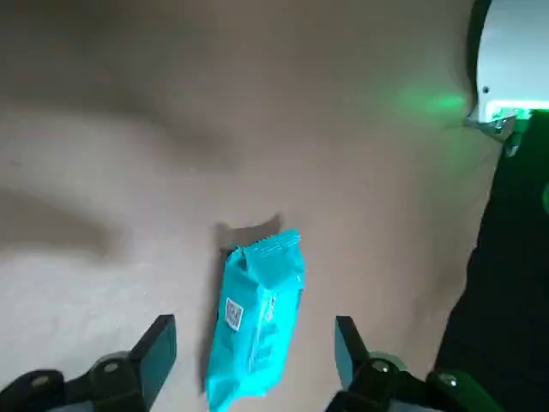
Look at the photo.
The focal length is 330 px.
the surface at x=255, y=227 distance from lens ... 221 millimetres
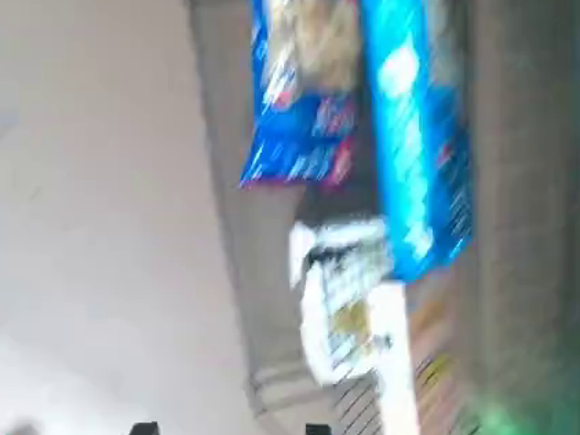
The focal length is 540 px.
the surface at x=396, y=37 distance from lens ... 338 millimetres
